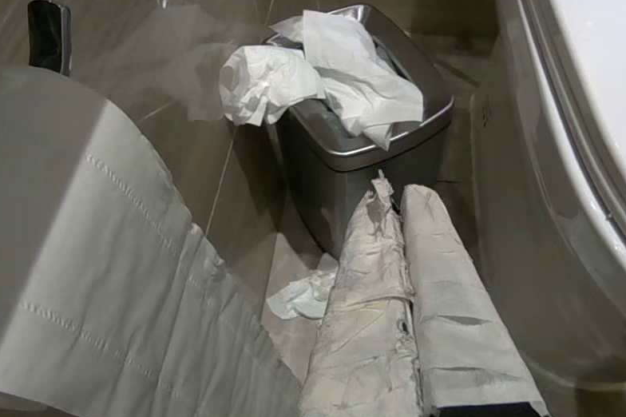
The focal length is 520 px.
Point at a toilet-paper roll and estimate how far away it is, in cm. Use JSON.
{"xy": [40, 289], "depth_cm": 15.3}
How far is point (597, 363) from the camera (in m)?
0.653
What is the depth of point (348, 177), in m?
0.585
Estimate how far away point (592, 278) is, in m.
0.414
